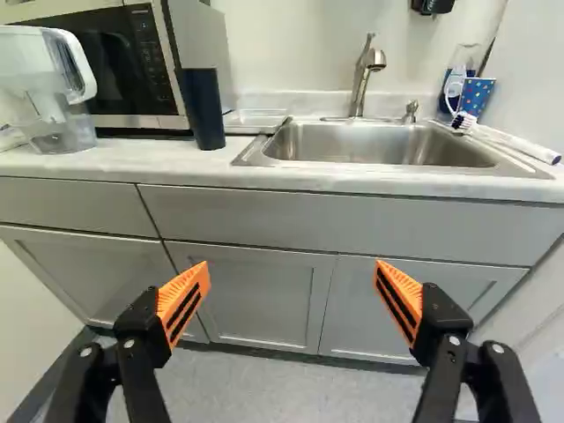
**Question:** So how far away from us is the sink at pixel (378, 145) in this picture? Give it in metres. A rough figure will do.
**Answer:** 0.73 m

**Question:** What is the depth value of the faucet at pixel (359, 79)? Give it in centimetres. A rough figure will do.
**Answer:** 65 cm

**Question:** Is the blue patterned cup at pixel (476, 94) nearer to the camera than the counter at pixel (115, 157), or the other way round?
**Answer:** the counter

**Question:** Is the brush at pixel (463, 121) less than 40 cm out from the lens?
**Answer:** no

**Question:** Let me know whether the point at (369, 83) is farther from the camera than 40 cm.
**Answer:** yes

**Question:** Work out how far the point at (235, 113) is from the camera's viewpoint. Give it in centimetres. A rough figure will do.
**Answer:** 79 cm

